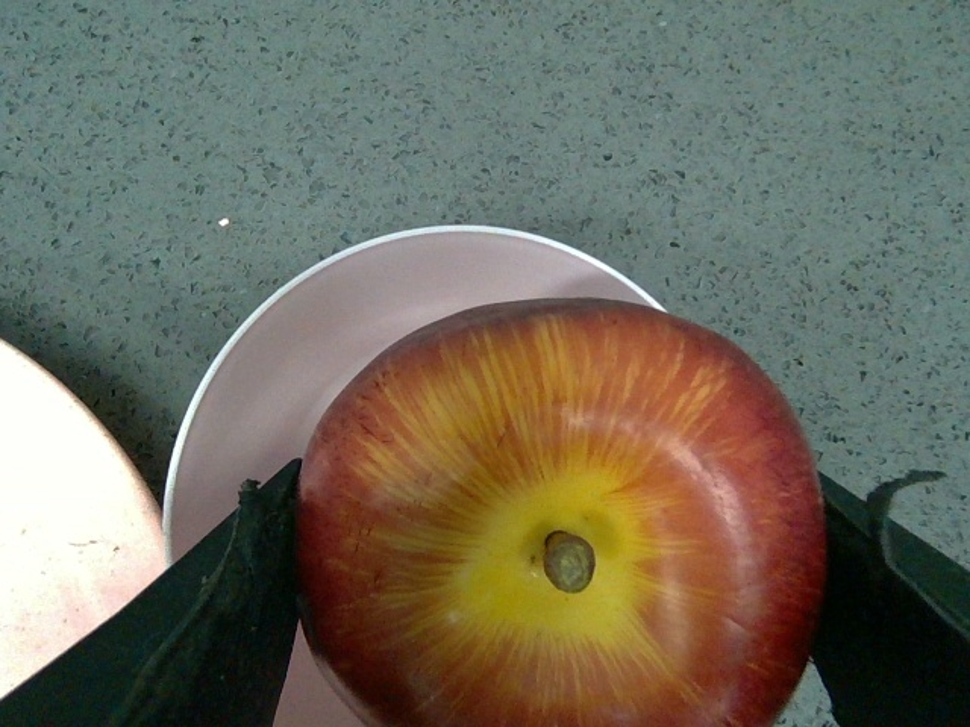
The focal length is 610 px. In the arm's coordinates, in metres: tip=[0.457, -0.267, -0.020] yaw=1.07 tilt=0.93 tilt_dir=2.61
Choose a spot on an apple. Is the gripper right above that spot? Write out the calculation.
Apple: at (561, 523)
Where the gripper would land: (545, 481)
Offset right in the image ≈ -0.003 m
Offset up in the image ≈ -0.012 m
Image right, in the arm's axes = (cos(yaw), sin(yaw)) = (cos(1.07), sin(1.07)) = (0.480, 0.877)
Image up, in the arm's axes = (-sin(yaw), cos(yaw)) = (-0.877, 0.480)
Move = offset right · image right + offset up · image up = -0.003 · (0.480, 0.877) + (-0.012) · (-0.877, 0.480) = (0.009, -0.008) m
Goal = tip + move = (0.457, -0.267) + (0.009, -0.008) = (0.466, -0.275) m
Distance to move = √(0.009² + (-0.008)²) = 0.012 m
Lined up (within 0.02 m)? 0.012 < 0.02, so yes
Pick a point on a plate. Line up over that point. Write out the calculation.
Plate: at (234, 446)
Where the gripper would land: (545, 481)
Offset right in the image ≈ -0.063 m
Offset up in the image ≈ 0.012 m
Image right, in the arm's axes = (cos(yaw), sin(yaw)) = (cos(1.07), sin(1.07)) = (0.480, 0.877)
Image up, in the arm's axes = (-sin(yaw), cos(yaw)) = (-0.877, 0.480)
Move = offset right · image right + offset up · image up = -0.063 · (0.480, 0.877) + 0.012 · (-0.877, 0.480) = (-0.041, -0.049) m
Goal = tip + move = (0.457, -0.267) + (-0.041, -0.049) = (0.416, -0.316) m
Distance to move = √((-0.041)² + (-0.049)²) = 0.064 m
Lined up to begin with (within 0.02 m)? 0.064 ≥ 0.02, so no
